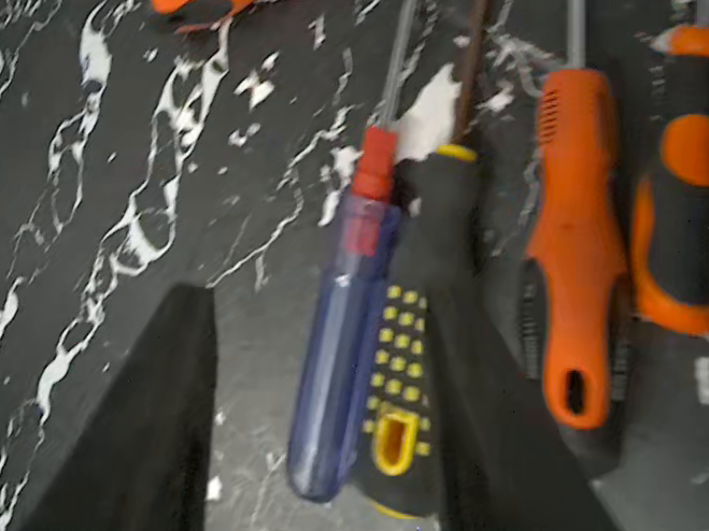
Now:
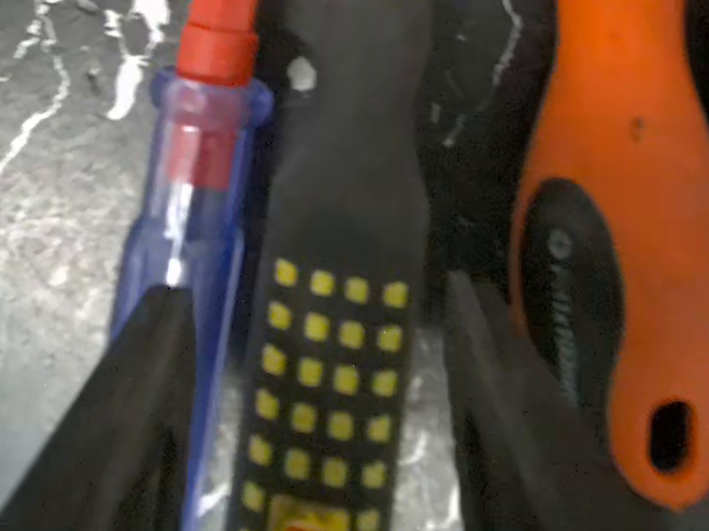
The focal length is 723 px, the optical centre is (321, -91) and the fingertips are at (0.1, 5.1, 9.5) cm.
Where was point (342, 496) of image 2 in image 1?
[414, 405]
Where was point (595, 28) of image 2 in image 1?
[553, 182]
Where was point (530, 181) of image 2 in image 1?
[523, 263]
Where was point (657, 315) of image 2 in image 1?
[567, 325]
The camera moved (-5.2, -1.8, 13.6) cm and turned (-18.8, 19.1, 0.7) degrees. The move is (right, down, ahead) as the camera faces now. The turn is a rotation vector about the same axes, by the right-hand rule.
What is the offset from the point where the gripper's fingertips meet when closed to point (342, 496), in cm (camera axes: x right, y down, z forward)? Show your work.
Same point in image 1: (414, 405)
Lens distortion: small
With the camera's turn undone = (414, 405) rotated by (18.8, -19.1, -0.7) degrees = (176, 114)
Disparity in y = 114 − 496 = -382 px
Pixels from centre = 114 − (-91) = 205 px
Depth = (focal length × move down − pixels from centre × move ahead) ÷ disparity = (723 × (-1.8) − 205 × 13.6) ÷ (-382) = (-1301.4 − 2788) ÷ (-382) = -4089.4 ÷ (-382) = 10.7 cm
Right of the camera ≈ 0.3 cm
Down from the camera ≈ 8.1 cm
From the fingertips = (right, down, depth) − fingertips = (0.3, 8.1, 10.7) − (0.1, 5.1, 9.5) = (0.2, 3.0, 1.2) cm
Between the fingers? no
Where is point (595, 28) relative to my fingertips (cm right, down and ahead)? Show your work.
Same point in image 1: (553, 182)
Lens distortion: small
With the camera's turn undone = (553, 182) rotated by (18.8, -19.1, -0.7) degrees = (298, -77)
Disparity in x = 298 − 595 = -297 px
Pixels from centre = 298 − 321 = -23 px
Depth = (focal length × move right − pixels from centre × move ahead) ÷ disparity = (723 × (-5.2) − (-23) × 13.6) ÷ (-297) = (-3759.6 − (-312.8)) ÷ (-297) = -3446.8 ÷ (-297) = 11.6 cm
Right of the camera = (x − centre x) × depth ÷ focal length = (595 − 321) × 11.6 ÷ 723 = 4.4 cm
Down from the camera = (y − centre y) × depth ÷ focal length = (28 − (-91)) × 11.6 ÷ 723 = 1.9 cm
From the fingertips = (right, down, depth) − fingertips = (4.4, 1.9, 11.6) − (0.1, 5.1, 9.5) = (4.3, -3.2, 2.1) cm
Between the fingers? no
